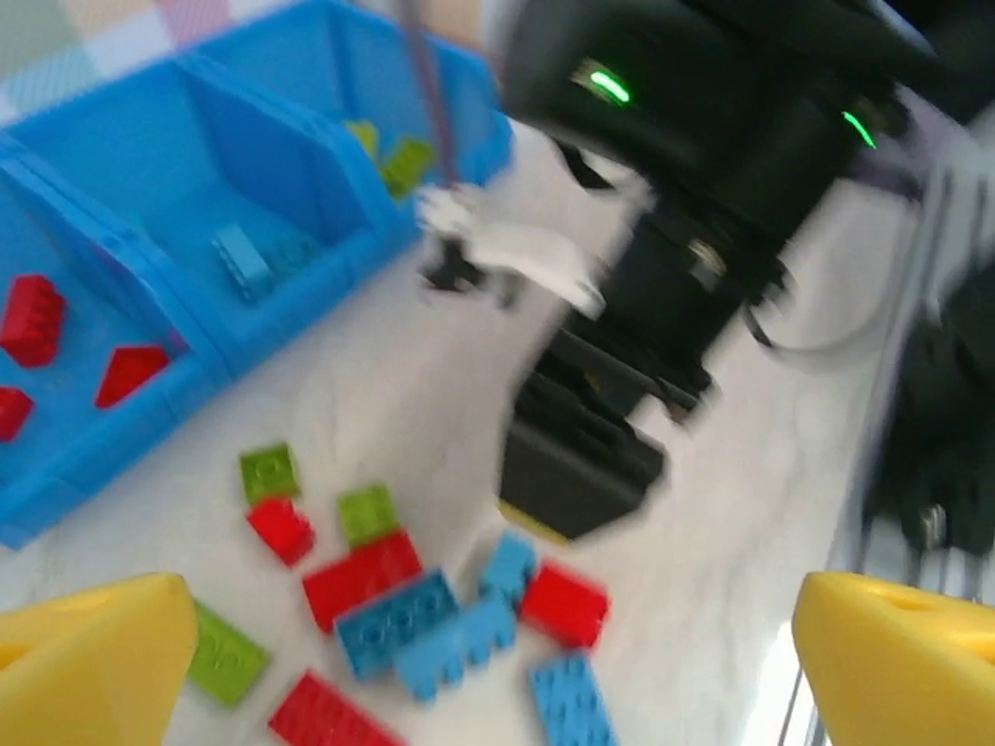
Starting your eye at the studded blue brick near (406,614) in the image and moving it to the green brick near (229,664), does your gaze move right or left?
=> Left
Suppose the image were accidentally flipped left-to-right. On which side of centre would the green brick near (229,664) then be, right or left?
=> Right
